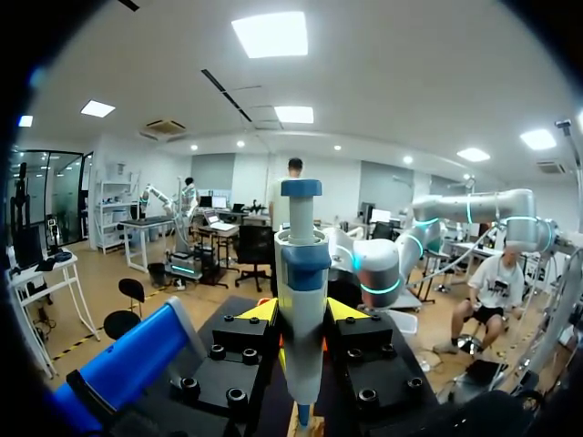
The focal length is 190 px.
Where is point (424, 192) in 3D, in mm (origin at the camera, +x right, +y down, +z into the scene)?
(3912, -1098, 5112)

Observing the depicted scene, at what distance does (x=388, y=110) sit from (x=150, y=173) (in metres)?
5.429

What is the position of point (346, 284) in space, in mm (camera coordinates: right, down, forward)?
(65, 81, 259)

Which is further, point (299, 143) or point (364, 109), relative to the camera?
point (299, 143)

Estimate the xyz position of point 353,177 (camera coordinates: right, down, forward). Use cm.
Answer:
(150.6, -139.5, 519.2)

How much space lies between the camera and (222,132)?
3.562 metres

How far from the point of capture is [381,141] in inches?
135.59

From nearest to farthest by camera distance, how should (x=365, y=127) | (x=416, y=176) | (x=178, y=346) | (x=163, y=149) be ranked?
(x=178, y=346) → (x=365, y=127) → (x=163, y=149) → (x=416, y=176)

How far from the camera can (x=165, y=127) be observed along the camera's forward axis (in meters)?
2.844

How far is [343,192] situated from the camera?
5.265 m

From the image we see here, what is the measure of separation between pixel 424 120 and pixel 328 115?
156.4cm

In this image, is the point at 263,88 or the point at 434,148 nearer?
the point at 263,88

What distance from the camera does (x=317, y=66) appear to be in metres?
1.491

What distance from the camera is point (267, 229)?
91.72 inches

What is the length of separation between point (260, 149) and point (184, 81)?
339.8 centimetres

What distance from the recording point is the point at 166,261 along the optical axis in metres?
2.402

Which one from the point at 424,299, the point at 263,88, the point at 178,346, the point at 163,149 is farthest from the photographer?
the point at 163,149

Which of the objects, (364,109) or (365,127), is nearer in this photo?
(364,109)

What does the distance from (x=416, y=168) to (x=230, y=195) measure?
18.548 ft

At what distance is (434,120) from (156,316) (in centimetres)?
334.7

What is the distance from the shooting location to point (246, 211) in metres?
4.595

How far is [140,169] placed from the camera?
340.9cm

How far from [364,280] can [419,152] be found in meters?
4.262
